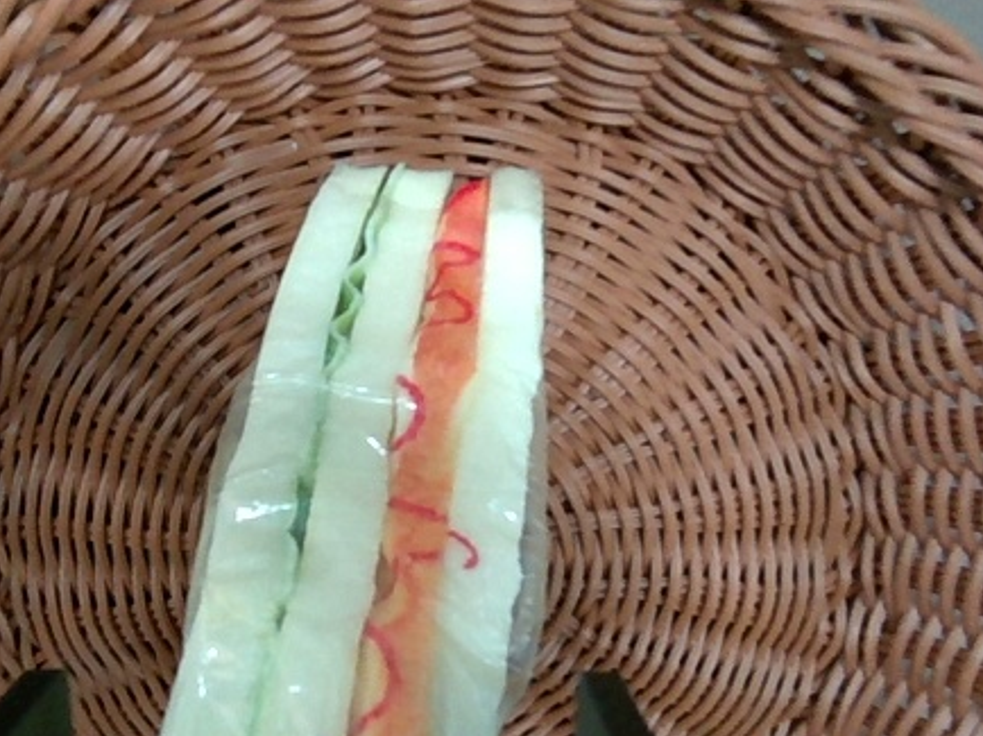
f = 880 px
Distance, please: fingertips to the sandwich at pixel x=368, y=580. 4.0 centimetres
